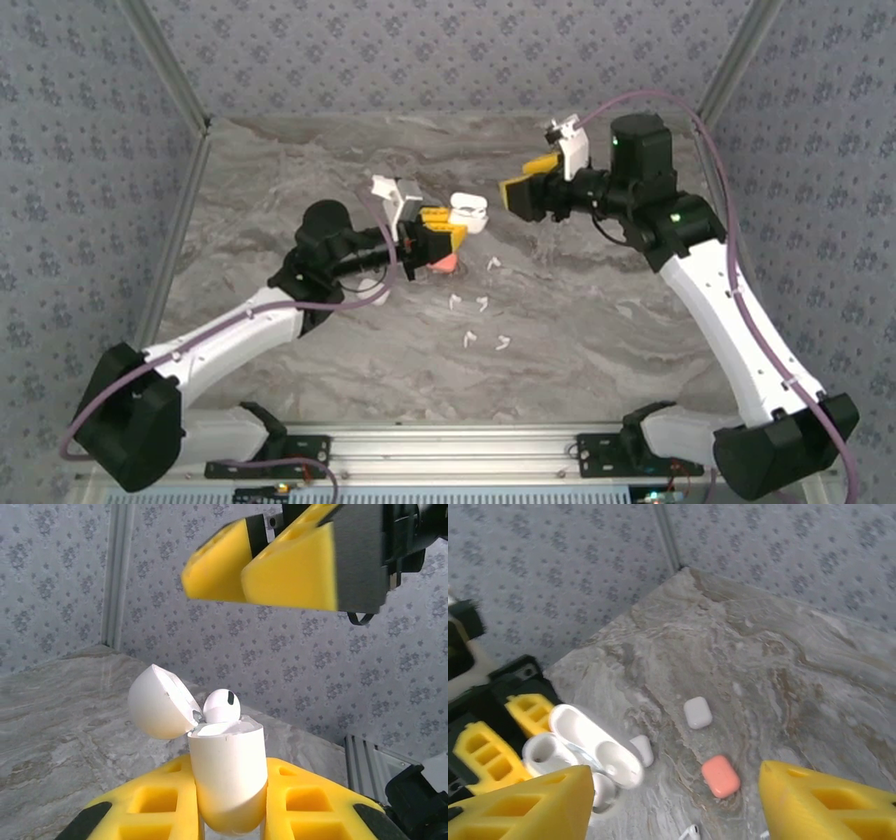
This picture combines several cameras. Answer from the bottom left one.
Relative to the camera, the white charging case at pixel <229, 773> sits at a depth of 68 millimeters.
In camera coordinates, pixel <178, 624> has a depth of 762 millimeters.
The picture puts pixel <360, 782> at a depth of 560 millimeters.
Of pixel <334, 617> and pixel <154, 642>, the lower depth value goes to pixel <334, 617>.
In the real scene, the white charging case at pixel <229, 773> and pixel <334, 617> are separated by 633 millimeters, point to point.
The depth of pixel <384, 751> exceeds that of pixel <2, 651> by 136 millimeters.
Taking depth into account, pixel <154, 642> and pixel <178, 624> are 98 millimeters apart.
